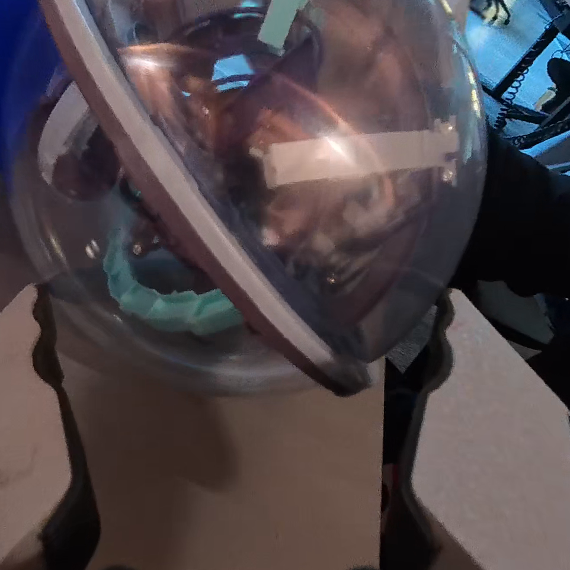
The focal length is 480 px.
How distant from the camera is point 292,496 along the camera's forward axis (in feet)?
0.643

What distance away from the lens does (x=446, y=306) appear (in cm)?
11.9

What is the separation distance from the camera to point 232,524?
0.576ft

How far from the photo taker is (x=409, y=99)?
0.378ft

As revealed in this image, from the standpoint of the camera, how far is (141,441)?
6.99 inches

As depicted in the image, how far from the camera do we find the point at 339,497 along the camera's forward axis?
207 millimetres

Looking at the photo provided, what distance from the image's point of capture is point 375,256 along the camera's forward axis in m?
0.111

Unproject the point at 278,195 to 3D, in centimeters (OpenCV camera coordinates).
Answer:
(-0.2, -1.8, 10.2)

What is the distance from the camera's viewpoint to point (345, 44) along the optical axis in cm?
11.4

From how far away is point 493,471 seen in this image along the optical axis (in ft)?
0.246
